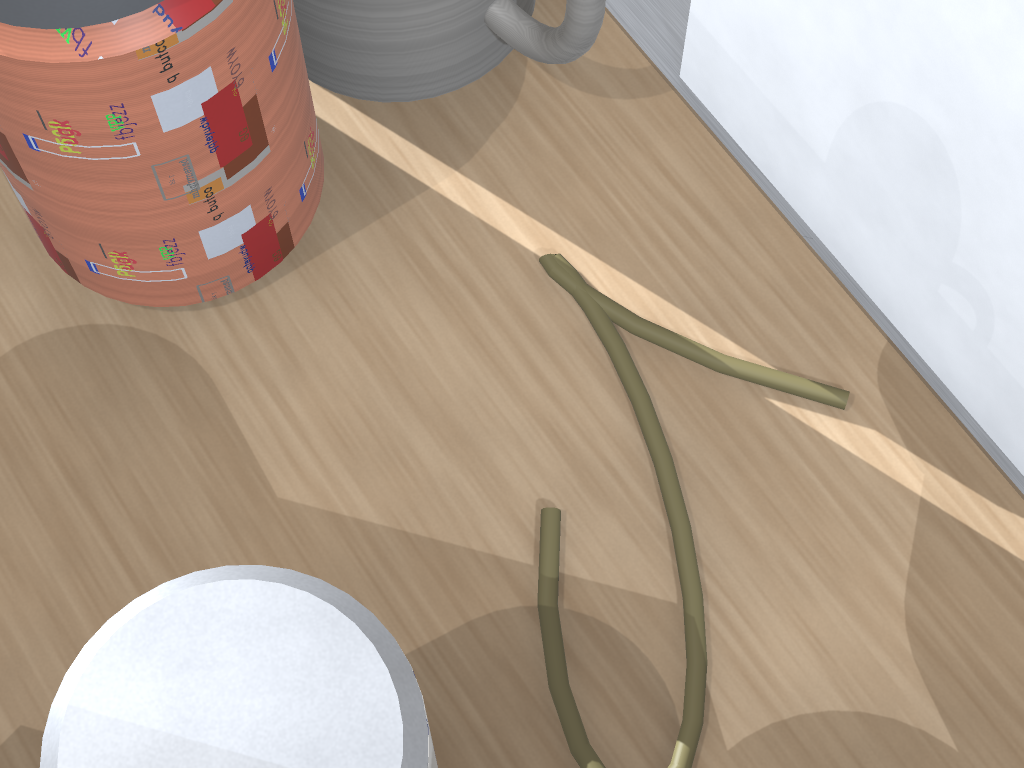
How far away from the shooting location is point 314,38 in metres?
0.457

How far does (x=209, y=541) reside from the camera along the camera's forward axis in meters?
0.420

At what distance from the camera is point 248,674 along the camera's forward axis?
0.282 meters

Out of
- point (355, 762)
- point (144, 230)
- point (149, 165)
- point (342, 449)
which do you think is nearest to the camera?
point (355, 762)

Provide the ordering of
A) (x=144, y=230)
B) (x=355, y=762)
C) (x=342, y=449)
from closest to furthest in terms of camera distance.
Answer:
(x=355, y=762) < (x=144, y=230) < (x=342, y=449)

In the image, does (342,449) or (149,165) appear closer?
(149,165)

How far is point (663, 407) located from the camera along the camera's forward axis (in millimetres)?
436

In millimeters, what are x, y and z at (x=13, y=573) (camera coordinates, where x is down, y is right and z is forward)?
(48, -126, 417)

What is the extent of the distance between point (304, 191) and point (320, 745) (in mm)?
197

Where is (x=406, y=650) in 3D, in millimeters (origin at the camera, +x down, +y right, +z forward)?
(66, -26, 408)

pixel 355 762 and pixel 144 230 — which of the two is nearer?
pixel 355 762

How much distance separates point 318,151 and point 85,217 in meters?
0.071

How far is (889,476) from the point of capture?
42.7 centimetres

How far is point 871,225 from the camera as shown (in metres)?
1.071

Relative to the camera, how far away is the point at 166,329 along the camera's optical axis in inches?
17.54

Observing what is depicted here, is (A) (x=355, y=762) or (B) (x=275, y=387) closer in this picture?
(A) (x=355, y=762)

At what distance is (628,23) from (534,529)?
2.824 feet

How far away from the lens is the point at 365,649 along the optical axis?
0.284 metres

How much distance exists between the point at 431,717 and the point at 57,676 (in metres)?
0.093

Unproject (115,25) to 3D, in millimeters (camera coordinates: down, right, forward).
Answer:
(-74, -82, 340)

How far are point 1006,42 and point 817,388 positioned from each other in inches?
18.85

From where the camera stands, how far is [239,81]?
373mm

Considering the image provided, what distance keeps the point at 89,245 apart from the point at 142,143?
54 mm
